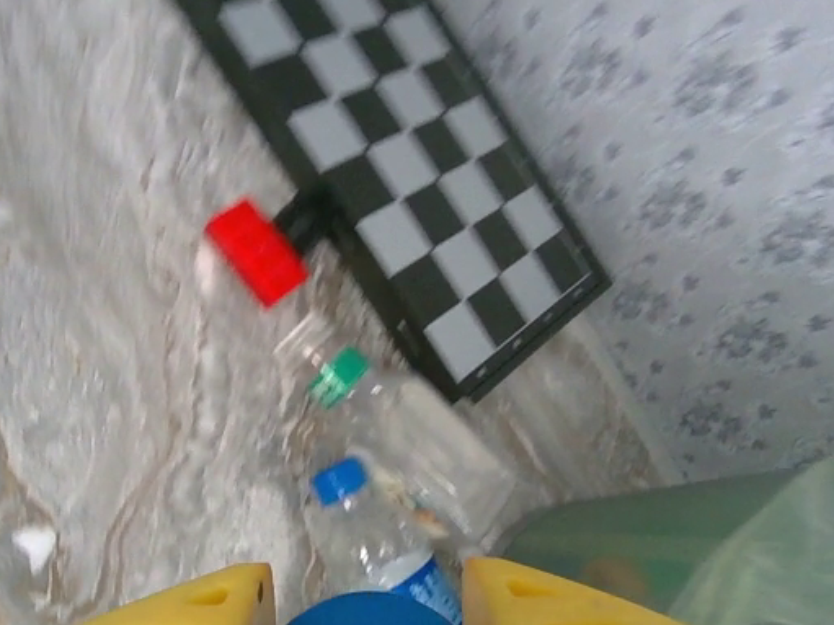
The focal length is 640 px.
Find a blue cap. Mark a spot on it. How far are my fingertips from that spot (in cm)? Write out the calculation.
Where the fingertips would meet: at (366, 592), depth ~ 9.3 cm
Blue cap: at (341, 480), depth ~ 35.9 cm
Ahead = object depth - fingertip depth = 35.9 - 9.3 = 26.6 cm
Right of the fingertips ~ -1.1 cm
Down from the fingertips ~ 3.7 cm
Total distance = sqrt(ahead**2 + right**2 + down**2) = sqrt(26.6**2 + (-1.1)**2 + 3.7**2) = 26.9 cm
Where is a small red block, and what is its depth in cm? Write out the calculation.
Pixel: (243, 232)
Edge pixels: (226, 210), (289, 291)
Apparent size = sqrt((289 - 226)**2 + (291 - 210)**2) = 103 px
Physical size ~ 6.2 cm
Distance = focal length * physical size / apparent size = 640 * 6.2 / 103 = 38.5 cm
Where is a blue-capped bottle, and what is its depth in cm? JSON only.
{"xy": [369, 545], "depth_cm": 35.3}
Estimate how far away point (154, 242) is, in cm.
38.3
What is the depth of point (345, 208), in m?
0.40
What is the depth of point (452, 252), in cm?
43.3
